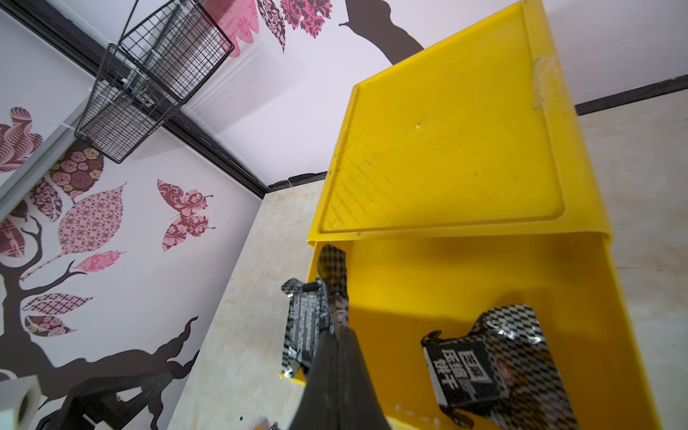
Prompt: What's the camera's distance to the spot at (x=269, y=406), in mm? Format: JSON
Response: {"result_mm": 412}

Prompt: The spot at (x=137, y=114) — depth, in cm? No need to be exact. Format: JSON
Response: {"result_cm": 57}

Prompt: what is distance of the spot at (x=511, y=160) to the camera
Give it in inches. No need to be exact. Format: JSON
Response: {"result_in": 6}

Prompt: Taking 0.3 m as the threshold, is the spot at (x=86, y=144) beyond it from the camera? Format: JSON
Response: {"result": true}

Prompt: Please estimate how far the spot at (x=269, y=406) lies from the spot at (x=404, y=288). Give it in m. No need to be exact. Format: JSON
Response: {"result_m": 0.37}

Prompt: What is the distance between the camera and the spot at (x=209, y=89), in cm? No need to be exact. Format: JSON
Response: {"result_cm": 58}

